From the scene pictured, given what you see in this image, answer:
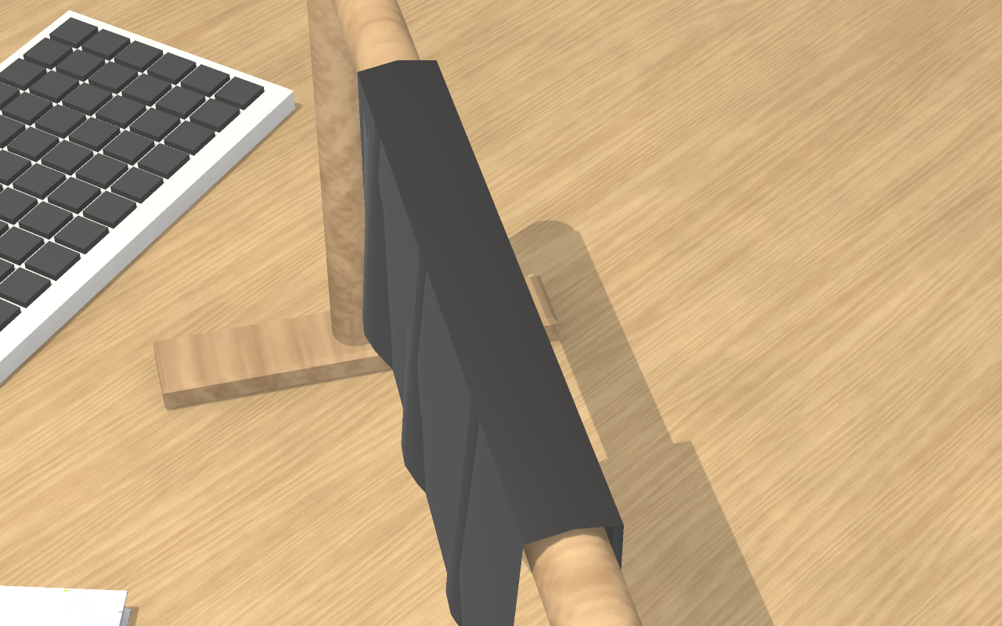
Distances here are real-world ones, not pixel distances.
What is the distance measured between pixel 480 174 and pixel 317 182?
0.347 meters

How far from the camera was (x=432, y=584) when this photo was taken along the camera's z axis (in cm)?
73.3

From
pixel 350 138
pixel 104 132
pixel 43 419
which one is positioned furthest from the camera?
pixel 104 132

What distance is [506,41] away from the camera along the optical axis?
98.1 cm

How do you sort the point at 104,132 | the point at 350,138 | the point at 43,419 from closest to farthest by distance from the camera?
the point at 350,138 → the point at 43,419 → the point at 104,132

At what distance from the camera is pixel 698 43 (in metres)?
0.980

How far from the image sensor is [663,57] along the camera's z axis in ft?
3.187

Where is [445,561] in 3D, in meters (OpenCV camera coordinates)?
(-0.016, 0.069, 0.565)

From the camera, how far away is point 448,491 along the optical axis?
53.9cm

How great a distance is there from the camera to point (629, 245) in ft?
2.857

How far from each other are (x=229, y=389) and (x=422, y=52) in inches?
9.63

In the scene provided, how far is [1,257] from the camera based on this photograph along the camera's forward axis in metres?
0.843

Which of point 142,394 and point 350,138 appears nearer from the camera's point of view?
point 350,138

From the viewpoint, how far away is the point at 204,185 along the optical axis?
0.891 m

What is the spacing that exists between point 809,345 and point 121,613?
0.973 feet

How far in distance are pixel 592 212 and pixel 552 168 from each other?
3.5 centimetres

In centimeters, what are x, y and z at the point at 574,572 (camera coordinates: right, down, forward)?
(1.7, 5.9, 45.9)

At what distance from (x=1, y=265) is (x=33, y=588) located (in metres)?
0.170

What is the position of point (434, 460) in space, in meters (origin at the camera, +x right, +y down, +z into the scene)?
(-0.018, 0.040, 0.554)

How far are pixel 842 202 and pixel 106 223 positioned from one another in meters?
0.318

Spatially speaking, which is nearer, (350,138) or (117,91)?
(350,138)

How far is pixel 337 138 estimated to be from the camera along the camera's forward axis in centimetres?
73.7
